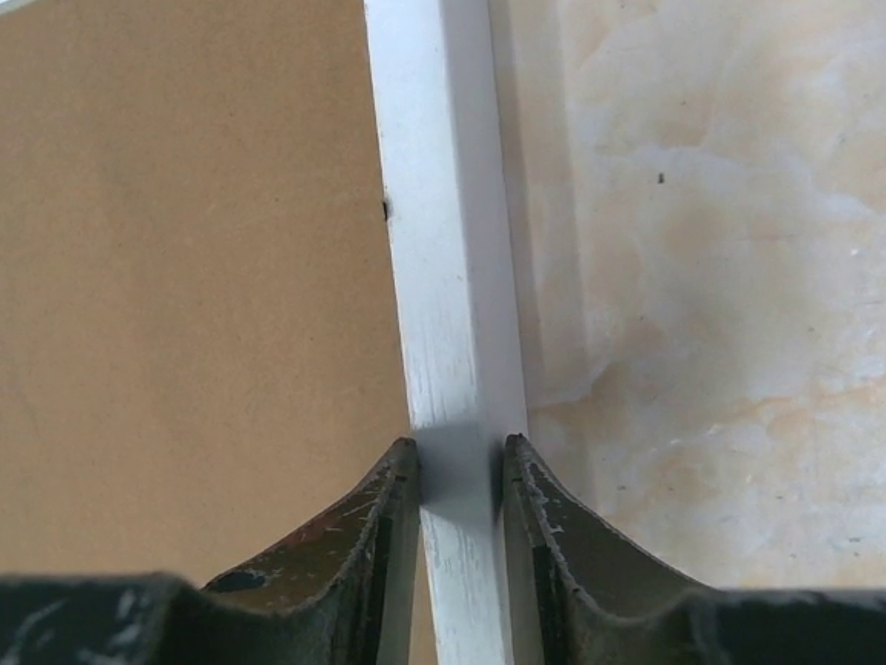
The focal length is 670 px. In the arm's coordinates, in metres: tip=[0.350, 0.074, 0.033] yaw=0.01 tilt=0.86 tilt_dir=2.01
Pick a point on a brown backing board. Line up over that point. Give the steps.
Brown backing board: pixel (114, 364)
Where the gripper would land: (462, 452)
Offset right in the picture ≈ -0.114 m
Offset up in the picture ≈ 0.013 m
Picture right, in the arm's axes = (cos(yaw), sin(yaw)) = (cos(0.01), sin(0.01)) = (1.000, 0.010)
Picture up, in the arm's axes = (-sin(yaw), cos(yaw)) = (-0.010, 1.000)
Move = offset right × picture right + offset up × picture up = -0.114 × (1.000, 0.010) + 0.013 × (-0.010, 1.000) = (-0.114, 0.012) m
Target = tip + move = (0.350, 0.074) + (-0.114, 0.012) = (0.236, 0.086) m
Length of the move = √((-0.114)² + 0.012²) = 0.115 m
Lined up before moving (within 0.02 m)? 0.115 ≥ 0.02, so no
